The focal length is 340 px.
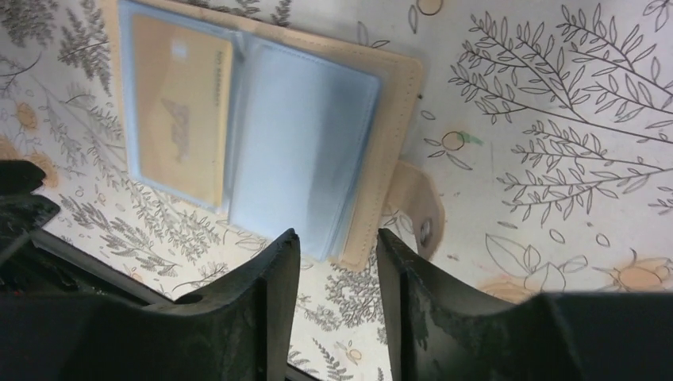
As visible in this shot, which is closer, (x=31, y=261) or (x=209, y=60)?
(x=209, y=60)

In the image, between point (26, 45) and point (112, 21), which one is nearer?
point (112, 21)

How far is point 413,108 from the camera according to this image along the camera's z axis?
0.455 feet

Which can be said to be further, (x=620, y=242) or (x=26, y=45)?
(x=26, y=45)

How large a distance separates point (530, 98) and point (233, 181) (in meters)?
0.14

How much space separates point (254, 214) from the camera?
0.18m

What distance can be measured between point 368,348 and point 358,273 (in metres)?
0.05

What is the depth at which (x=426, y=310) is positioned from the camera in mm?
67

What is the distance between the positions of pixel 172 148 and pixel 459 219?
15.7 cm

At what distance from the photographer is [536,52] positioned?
117 millimetres

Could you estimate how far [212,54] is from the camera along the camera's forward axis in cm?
16.2

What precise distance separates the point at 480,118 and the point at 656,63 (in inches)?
2.09

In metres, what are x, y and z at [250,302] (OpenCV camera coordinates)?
(-0.020, 0.024, 0.075)

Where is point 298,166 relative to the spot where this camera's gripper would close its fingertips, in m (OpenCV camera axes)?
(-0.019, -0.032, 0.013)

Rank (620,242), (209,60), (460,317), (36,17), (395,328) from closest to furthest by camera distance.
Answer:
1. (460,317)
2. (395,328)
3. (620,242)
4. (209,60)
5. (36,17)

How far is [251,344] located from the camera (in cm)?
7.3

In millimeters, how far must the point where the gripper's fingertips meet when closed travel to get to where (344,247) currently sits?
29

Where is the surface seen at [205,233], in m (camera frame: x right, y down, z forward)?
(-0.083, 0.024, 0.211)

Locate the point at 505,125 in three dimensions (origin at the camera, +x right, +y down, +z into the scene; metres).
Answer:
(0.063, -0.026, 0.129)

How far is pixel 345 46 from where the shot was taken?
139mm

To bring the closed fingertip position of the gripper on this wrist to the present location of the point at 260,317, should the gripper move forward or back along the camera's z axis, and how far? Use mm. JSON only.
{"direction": "back", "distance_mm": 68}

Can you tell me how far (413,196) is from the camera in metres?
0.15

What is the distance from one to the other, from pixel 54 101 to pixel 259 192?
0.16 m

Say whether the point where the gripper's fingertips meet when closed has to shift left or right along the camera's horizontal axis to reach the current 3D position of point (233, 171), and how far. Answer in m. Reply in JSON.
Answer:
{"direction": "left", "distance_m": 0.055}

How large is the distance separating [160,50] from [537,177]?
0.604ft

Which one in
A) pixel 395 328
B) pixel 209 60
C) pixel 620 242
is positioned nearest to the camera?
pixel 395 328

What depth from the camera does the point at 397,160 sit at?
0.488 feet
